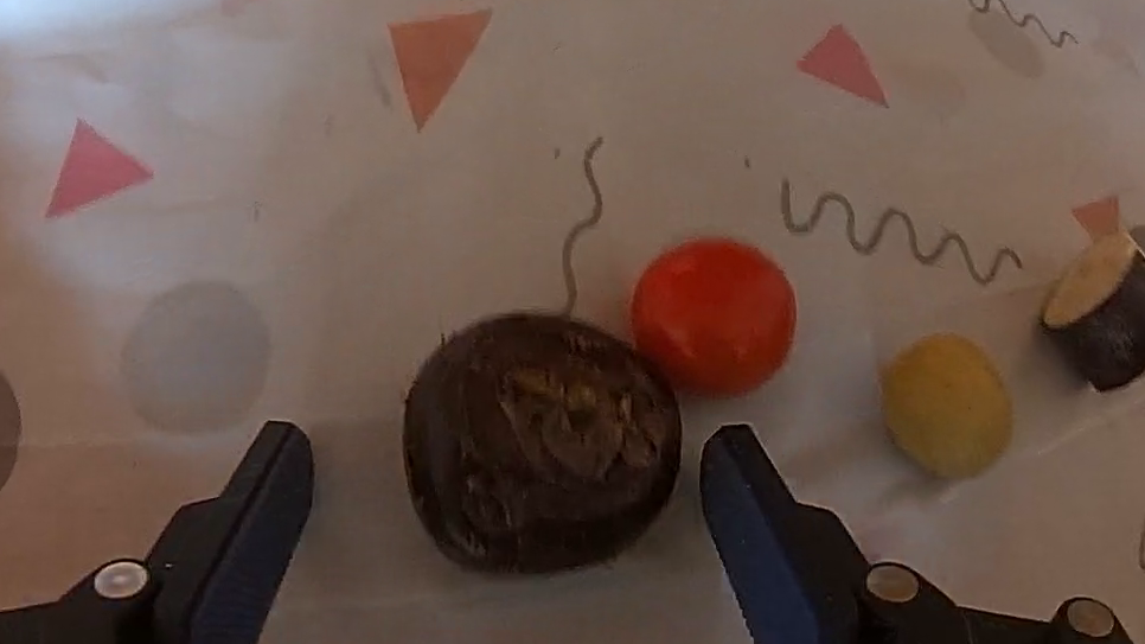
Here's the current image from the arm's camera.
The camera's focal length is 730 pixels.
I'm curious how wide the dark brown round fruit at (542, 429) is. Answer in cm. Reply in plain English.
The estimated width of the dark brown round fruit at (542, 429) is 4.3 centimeters.
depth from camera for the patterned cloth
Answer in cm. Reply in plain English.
The patterned cloth sits 16.7 centimeters from the camera.
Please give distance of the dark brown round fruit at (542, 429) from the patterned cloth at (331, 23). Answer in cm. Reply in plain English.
The 3D distance between the dark brown round fruit at (542, 429) and the patterned cloth at (331, 23) comes to 11.2 centimeters.
